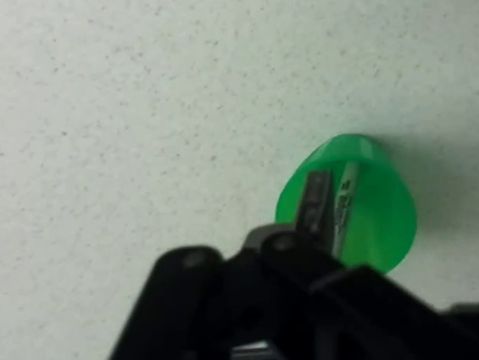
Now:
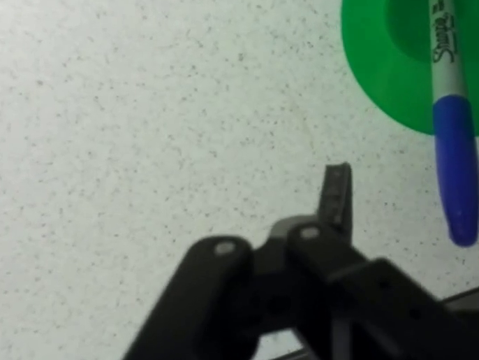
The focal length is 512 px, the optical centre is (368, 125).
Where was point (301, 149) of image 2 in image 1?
[237, 226]
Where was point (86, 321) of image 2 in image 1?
[46, 296]
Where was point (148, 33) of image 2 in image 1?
[152, 124]
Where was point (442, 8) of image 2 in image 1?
[346, 189]
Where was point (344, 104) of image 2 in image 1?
[274, 206]
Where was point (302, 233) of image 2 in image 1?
on the gripper
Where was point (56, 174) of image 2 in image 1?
[56, 194]
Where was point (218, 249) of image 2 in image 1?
on the gripper
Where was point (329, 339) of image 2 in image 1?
on the gripper
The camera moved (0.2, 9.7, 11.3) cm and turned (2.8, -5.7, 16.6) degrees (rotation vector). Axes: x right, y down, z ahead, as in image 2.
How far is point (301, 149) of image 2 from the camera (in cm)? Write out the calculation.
In image 1: (237, 226)
Lens distortion: small
Corrected for the turn = (237, 226) rotated by (-2.8, 5.7, -16.6) degrees = (326, 276)
Disparity in y = 276 − 149 = 127 px
Pixels from centre = 276 − 125 = 151 px
Depth = (focal length × move down − pixels from centre × move ahead) ÷ disparity = (512 × 9.7 − 151 × 11.3) ÷ 127 = (4966.4 − 1706.3) ÷ 127 = 3260.1 ÷ 127 = 25.7 cm
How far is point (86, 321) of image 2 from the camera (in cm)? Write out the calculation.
In image 1: (46, 296)
Lens distortion: small
Corrected for the turn = (46, 296) rotated by (-2.8, 5.7, -16.6) degrees = (169, 391)
Disparity in x = 169 − 86 = 83 px
Pixels from centre = 169 − 368 = -199 px
Depth = (focal length × move right − pixels from centre × move ahead) ÷ disparity = (512 × 0.2 − (-199) × 11.3) ÷ 83 = (102.4 − (-2248.7)) ÷ 83 = 2351.1 ÷ 83 = 28.3 cm
